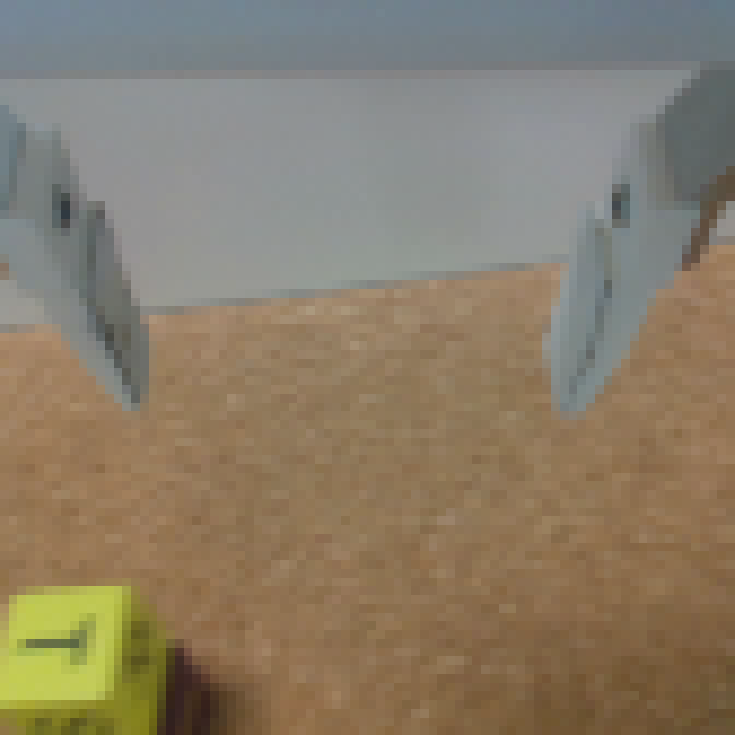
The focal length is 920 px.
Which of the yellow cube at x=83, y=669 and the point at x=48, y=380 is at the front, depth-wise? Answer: Checking the yellow cube at x=83, y=669 against the point at x=48, y=380, the one with less depth is the yellow cube at x=83, y=669.
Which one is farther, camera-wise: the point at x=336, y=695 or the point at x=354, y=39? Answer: Comparing how far the point at x=336, y=695 and the point at x=354, y=39 are from the camera, the farther is the point at x=354, y=39.
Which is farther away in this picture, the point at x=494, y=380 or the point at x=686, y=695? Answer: Of the two, the point at x=494, y=380 and the point at x=686, y=695, the farther is the point at x=494, y=380.
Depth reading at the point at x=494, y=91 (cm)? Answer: The image puts the point at x=494, y=91 at a depth of 48.5cm.
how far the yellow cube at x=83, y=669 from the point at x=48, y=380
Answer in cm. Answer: The distance from the yellow cube at x=83, y=669 to the point at x=48, y=380 is 19.6cm.
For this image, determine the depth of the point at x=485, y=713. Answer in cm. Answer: From the lens, the point at x=485, y=713 is about 27.9cm away.
